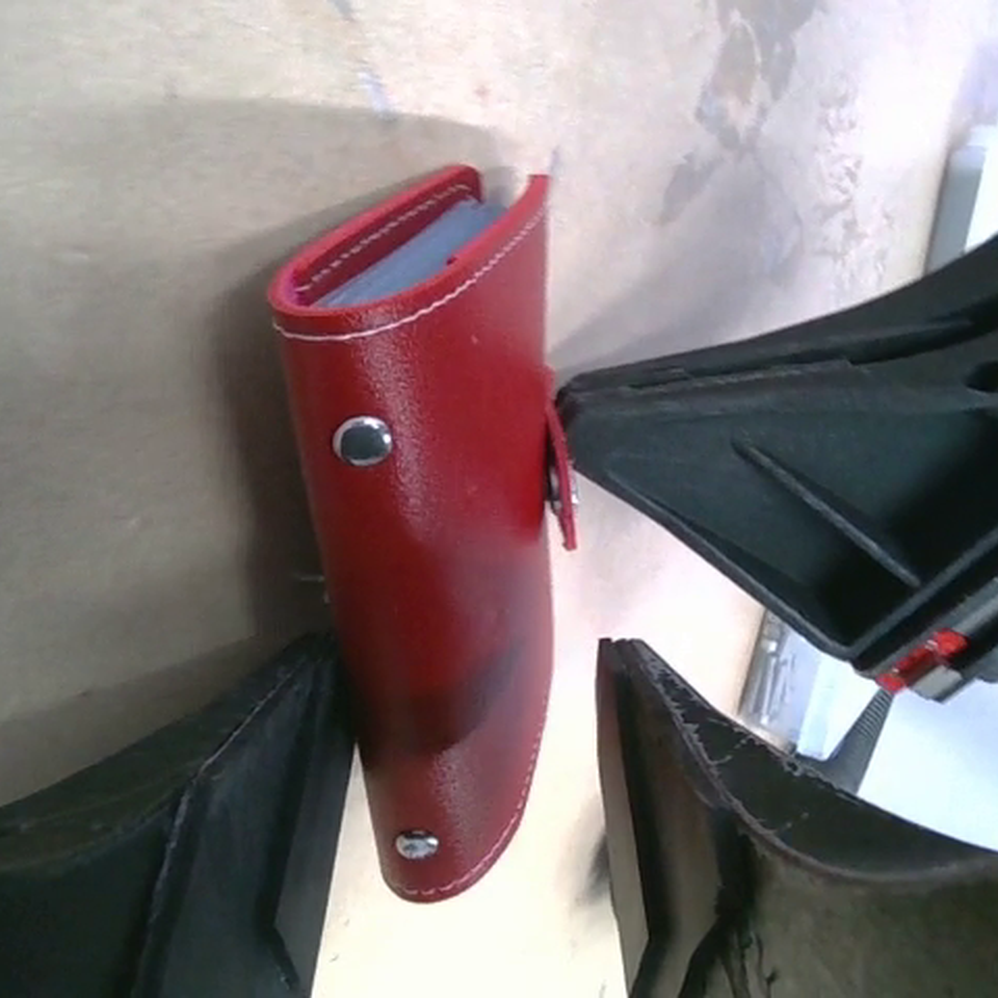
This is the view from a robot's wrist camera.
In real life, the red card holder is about 12.0 centimetres long.
